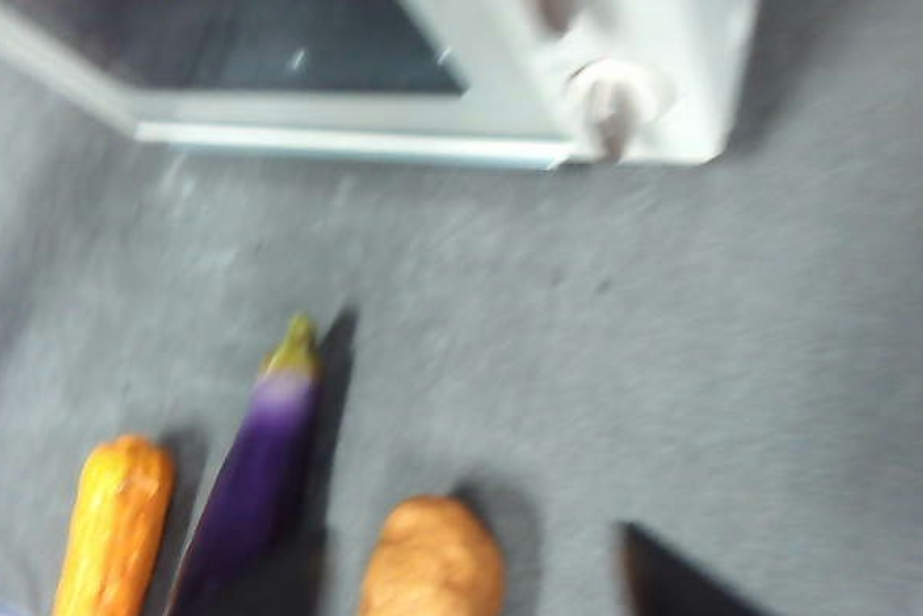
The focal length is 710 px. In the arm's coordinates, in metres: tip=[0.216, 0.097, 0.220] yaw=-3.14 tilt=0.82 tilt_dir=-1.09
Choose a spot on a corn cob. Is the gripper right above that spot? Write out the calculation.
Corn cob: at (109, 552)
Going straight down, the gripper lands at: (682, 593)
Error right in the image ≈ -0.279 m
Error up in the image ≈ 0.021 m
Image right, in the arm's axes = (cos(yaw), sin(yaw)) = (cos(-3.14), sin(-3.14)) = (-1.000, -0.002)
Image up, in the arm's axes = (-sin(yaw), cos(yaw)) = (0.002, -1.000)
Move = error right * image right + error up * image up = -0.279 * (-1.000, -0.002) + 0.021 * (0.002, -1.000) = (0.279, -0.020) m
New position = tip + move = (0.216, 0.097) + (0.279, -0.020) = (0.495, 0.077) m
Distance to move = sqrt(0.279^2 + (-0.020)^2) = 0.280 m
Lined up (within 0.02 m)? 0.280 >= 0.02, so no
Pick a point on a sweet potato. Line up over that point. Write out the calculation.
Sweet potato: at (424, 613)
Going straight down, the gripper lands at: (682, 593)
Error right in the image ≈ -0.087 m
Error up in the image ≈ -0.009 m
Image right, in the arm's axes = (cos(yaw), sin(yaw)) = (cos(-3.14), sin(-3.14)) = (-1.000, -0.002)
Image up, in the arm's axes = (-sin(yaw), cos(yaw)) = (0.002, -1.000)
Move = error right * image right + error up * image up = -0.087 * (-1.000, -0.002) + (-0.009) * (0.002, -1.000) = (0.087, 0.009) m
New position = tip + move = (0.216, 0.097) + (0.087, 0.009) = (0.303, 0.106) m
Distance to move = sqrt(0.087^2 + 0.009^2) = 0.087 m
Lined up before moving (within 0.02 m)? 0.087 >= 0.02, so no
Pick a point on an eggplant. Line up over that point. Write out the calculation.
Eggplant: at (255, 474)
Going straight down, the gripper lands at: (682, 593)
Error right in the image ≈ -0.191 m
Error up in the image ≈ 0.055 m
Image right, in the arm's axes = (cos(yaw), sin(yaw)) = (cos(-3.14), sin(-3.14)) = (-1.000, -0.002)
Image up, in the arm's axes = (-sin(yaw), cos(yaw)) = (0.002, -1.000)
Move = error right * image right + error up * image up = -0.191 * (-1.000, -0.002) + 0.055 * (0.002, -1.000) = (0.191, -0.055) m
New position = tip + move = (0.216, 0.097) + (0.191, -0.055) = (0.407, 0.042) m
Distance to move = sqrt(0.191^2 + (-0.055)^2) = 0.199 m
Lined up before moving (within 0.02 m)? 0.199 >= 0.02, so no
